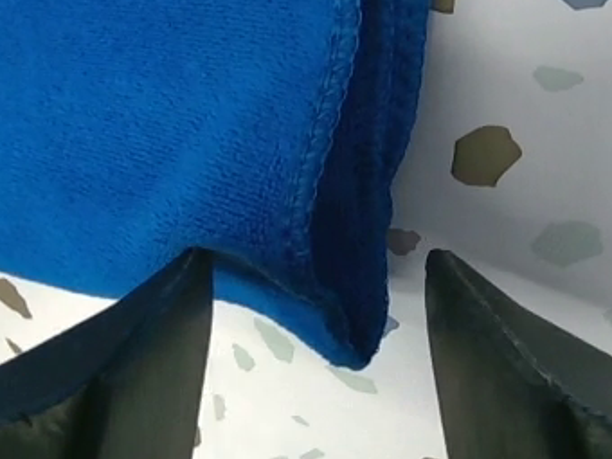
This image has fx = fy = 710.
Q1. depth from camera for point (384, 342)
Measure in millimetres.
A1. 184 millimetres.

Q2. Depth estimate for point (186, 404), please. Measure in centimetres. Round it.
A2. 13 centimetres.

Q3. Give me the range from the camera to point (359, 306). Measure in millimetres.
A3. 149 millimetres.

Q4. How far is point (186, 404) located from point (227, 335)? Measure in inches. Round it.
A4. 3 inches.

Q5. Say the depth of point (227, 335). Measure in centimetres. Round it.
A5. 21 centimetres.

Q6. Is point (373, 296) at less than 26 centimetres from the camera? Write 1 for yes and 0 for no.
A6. 1

